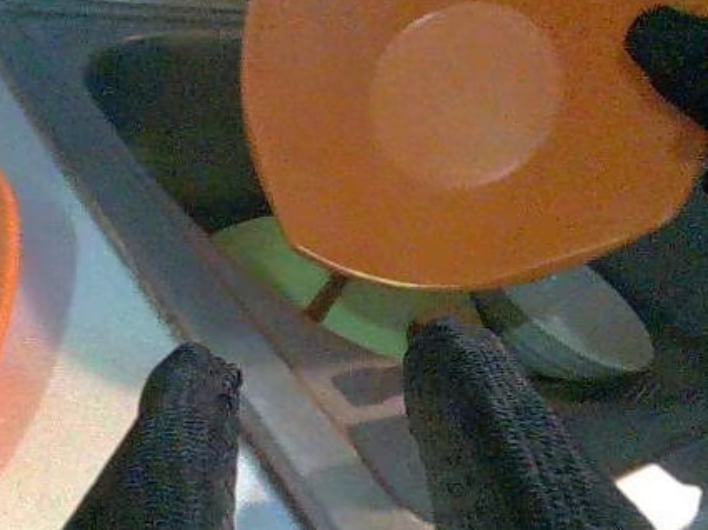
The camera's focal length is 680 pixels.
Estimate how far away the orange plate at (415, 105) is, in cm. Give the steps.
Physical size ≈ 14.6 cm
Edges: (245, 105), (667, 105)
Size in the image = 667 - 245 = 422 px
Depth = focal length × physical size / size in the image = 680 × 14.6 / 422 = 23.5 cm
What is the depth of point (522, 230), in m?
0.245
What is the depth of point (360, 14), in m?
0.256
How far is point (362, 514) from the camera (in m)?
0.151
